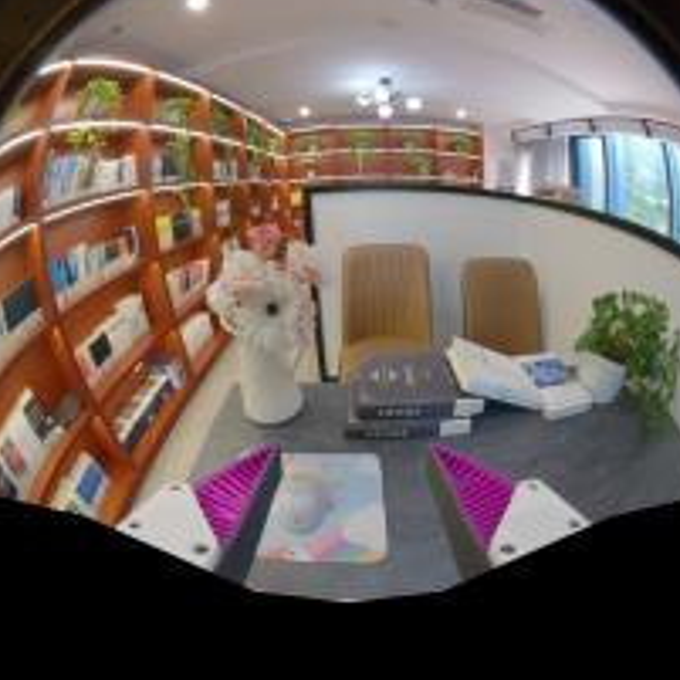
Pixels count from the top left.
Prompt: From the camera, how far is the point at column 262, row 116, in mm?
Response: 2777

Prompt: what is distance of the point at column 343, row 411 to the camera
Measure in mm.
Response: 592

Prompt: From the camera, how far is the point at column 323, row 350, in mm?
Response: 1713

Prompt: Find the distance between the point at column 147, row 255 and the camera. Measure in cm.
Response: 142.1

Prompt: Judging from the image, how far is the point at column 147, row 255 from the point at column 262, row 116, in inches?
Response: 103.8

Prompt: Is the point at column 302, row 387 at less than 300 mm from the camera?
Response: No

